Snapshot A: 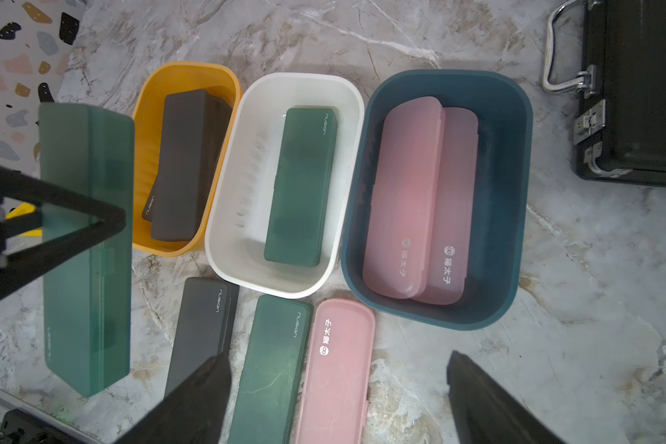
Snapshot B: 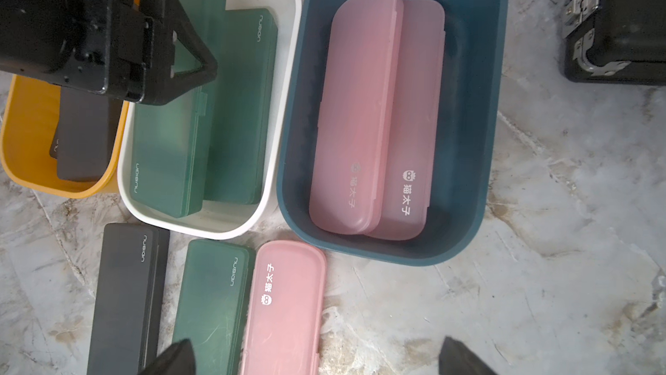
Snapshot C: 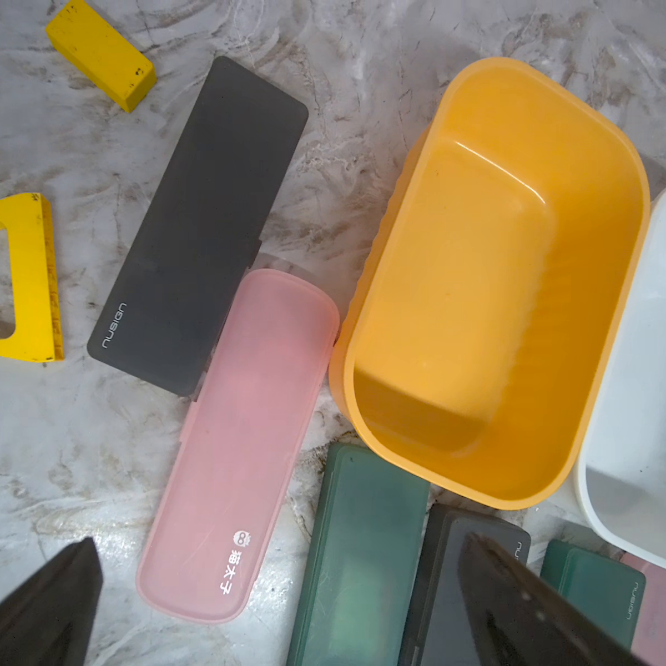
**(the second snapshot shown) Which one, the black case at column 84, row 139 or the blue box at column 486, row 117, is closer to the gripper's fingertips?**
the blue box

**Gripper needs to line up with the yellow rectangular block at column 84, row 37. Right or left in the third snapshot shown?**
left

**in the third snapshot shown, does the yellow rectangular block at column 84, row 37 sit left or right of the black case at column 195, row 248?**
left

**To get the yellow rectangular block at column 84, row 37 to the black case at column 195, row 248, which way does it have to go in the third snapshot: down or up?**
down

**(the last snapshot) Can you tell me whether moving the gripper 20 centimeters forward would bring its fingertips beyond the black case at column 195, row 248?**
yep

